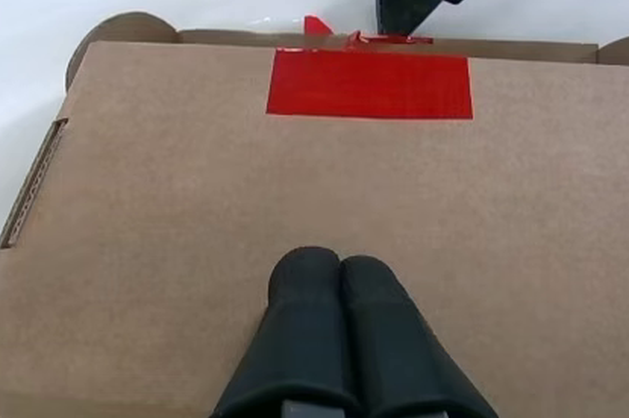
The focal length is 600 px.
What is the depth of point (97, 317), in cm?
10.6
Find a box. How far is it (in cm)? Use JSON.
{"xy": [576, 229], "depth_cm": 11.2}
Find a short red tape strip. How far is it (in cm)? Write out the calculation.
Position in the image: (388, 85)
Edge pixels: (271, 80), (469, 88)
Size in pixels = √((469 - 271)² + (88 - 80)²) = 198 px
True size ≈ 4.5 cm
Distance from the camera = focal length · true size / size in pixels = 600 · 4.5 / 198 = 13.6 cm
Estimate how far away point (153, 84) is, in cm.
14.2
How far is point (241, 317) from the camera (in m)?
0.104
